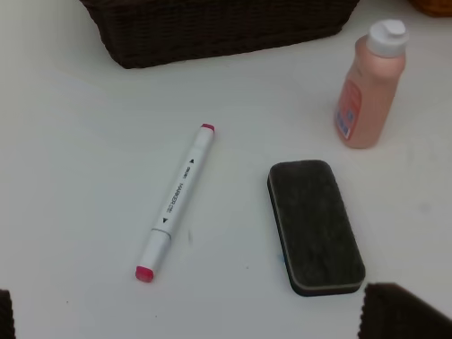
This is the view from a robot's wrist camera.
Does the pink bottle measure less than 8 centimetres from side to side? yes
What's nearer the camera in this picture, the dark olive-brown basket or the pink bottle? the pink bottle
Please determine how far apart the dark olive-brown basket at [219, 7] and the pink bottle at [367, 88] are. approximately 15.5 centimetres
